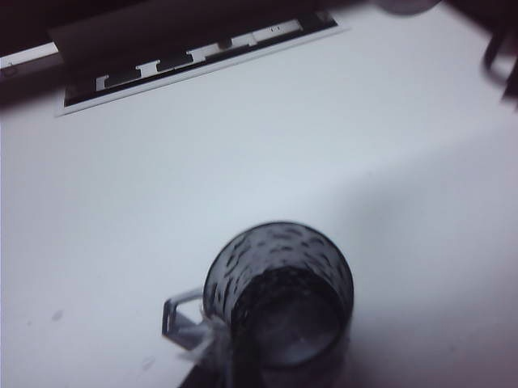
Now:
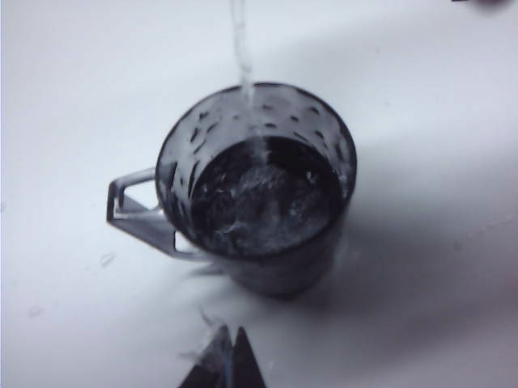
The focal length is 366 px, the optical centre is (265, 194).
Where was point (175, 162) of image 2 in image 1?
[215, 283]
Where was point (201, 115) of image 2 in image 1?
[235, 246]
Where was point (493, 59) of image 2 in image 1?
[466, 179]
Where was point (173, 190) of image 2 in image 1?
[214, 306]
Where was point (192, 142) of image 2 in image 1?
[227, 266]
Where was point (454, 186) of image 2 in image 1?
[444, 289]
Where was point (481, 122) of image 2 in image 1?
[462, 233]
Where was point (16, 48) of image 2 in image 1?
[74, 177]
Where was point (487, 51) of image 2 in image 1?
[460, 172]
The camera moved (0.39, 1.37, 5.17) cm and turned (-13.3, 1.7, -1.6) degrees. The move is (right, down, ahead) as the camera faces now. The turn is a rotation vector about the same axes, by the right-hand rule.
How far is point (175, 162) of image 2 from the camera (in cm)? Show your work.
In image 1: (215, 283)
Lens distortion: small
Without the rotation = (215, 283) rotated by (13.3, -1.7, 1.6) degrees = (204, 195)
Disparity in y = 195 − 162 = 33 px
Pixels from centre = 195 − 194 = 1 px
Depth = (focal length × move down − pixels from centre × move ahead) ÷ disparity = (366 × 1.37 − 1 × 5.17) ÷ 33 = (501.42 − 5.17) ÷ 33 = 496.25 ÷ 33 = 15.0 cm
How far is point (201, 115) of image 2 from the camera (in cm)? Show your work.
In image 1: (235, 246)
Lens distortion: small
Without the rotation = (235, 246) rotated by (13.3, -1.7, 1.6) degrees = (224, 160)
Disparity in y = 160 − 115 = 45 px
Pixels from centre = 160 − 194 = -34 px
Depth = (focal length × move down − pixels from centre × move ahead) ÷ disparity = (366 × 1.37 − (-34) × 5.17) ÷ 45 = (501.42 − (-175.78)) ÷ 45 = 677.2 ÷ 45 = 15.0 cm
